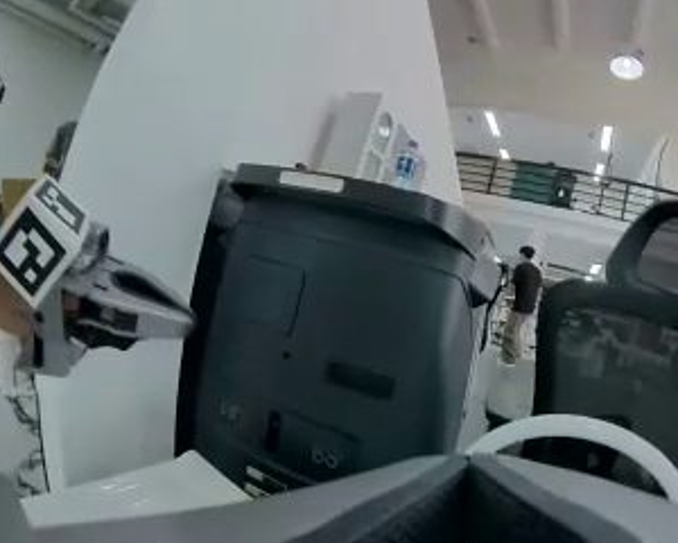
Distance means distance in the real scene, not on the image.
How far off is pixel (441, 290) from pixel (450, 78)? 6.574 meters
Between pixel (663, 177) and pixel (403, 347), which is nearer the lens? pixel (403, 347)
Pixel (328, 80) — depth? 1.922 meters
